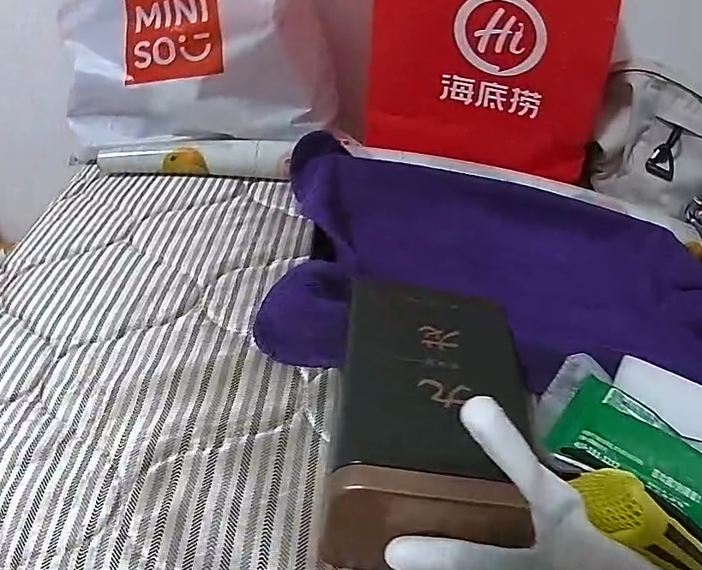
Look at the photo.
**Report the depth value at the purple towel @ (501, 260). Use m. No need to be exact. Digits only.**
0.40

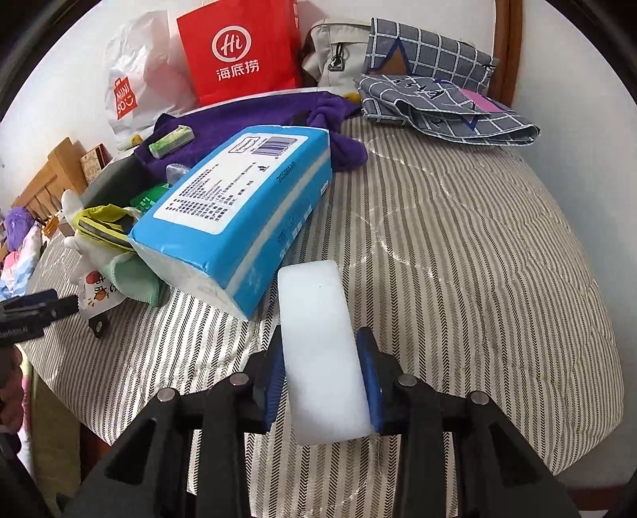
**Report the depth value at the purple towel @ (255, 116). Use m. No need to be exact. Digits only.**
0.35

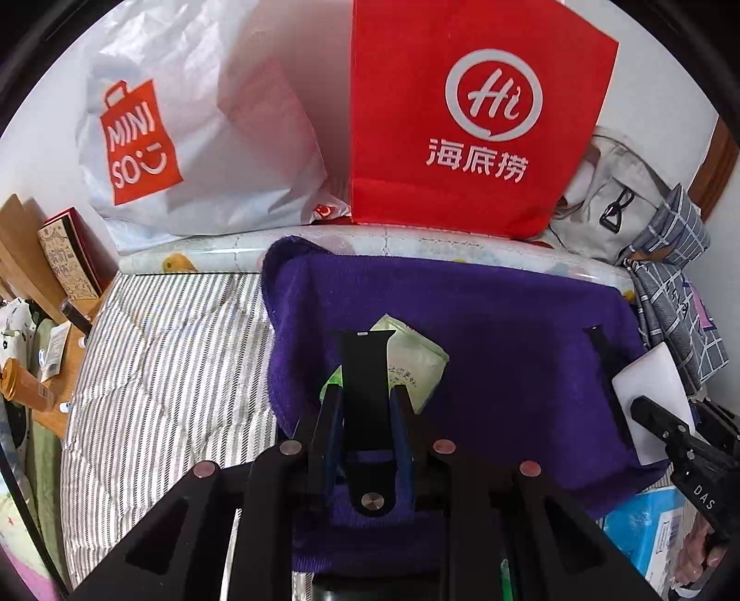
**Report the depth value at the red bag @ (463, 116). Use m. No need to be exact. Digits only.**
0.17

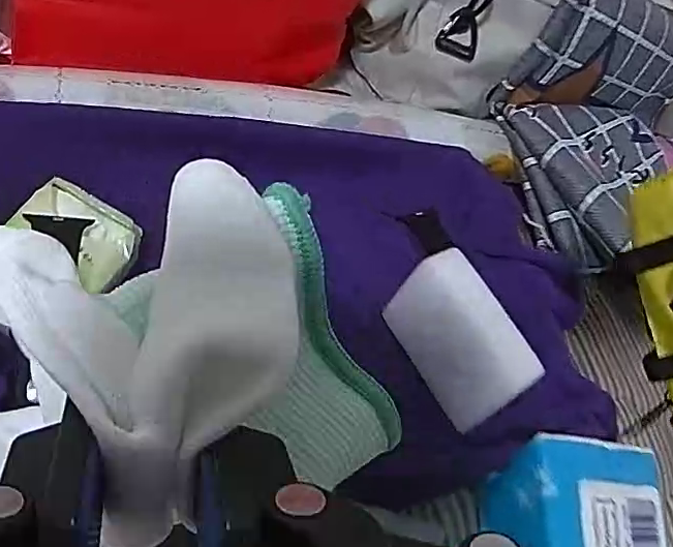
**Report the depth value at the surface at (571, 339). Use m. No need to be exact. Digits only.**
0.42

